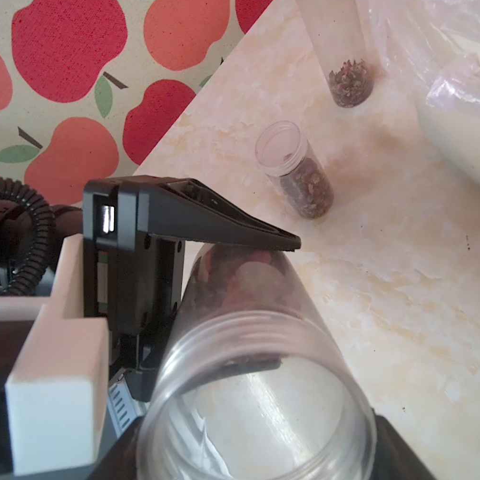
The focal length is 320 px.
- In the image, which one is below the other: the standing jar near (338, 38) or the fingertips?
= the fingertips
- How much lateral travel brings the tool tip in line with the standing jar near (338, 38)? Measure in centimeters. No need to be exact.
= right: 9
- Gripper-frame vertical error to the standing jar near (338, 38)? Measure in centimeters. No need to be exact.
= up: 13
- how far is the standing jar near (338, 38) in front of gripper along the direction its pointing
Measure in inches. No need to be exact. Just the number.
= 14
